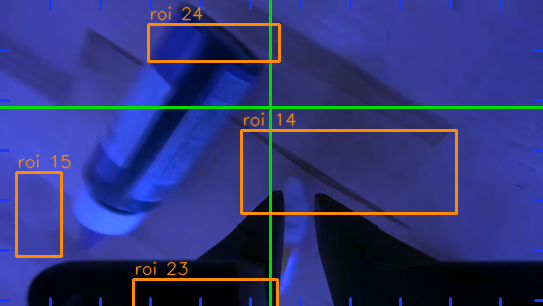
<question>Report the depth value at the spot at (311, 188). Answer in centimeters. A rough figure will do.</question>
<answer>13</answer>
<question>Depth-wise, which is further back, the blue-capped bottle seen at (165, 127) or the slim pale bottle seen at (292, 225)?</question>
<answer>slim pale bottle</answer>
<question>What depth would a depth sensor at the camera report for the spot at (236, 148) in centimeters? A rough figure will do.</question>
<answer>13</answer>
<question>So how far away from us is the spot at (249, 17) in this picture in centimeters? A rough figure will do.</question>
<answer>12</answer>
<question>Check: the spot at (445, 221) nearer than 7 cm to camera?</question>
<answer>no</answer>
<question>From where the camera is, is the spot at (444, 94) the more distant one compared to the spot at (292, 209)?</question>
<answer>no</answer>
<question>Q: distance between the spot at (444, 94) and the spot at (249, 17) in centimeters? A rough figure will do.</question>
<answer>8</answer>
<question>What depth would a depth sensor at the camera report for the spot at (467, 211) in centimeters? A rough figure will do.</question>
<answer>12</answer>
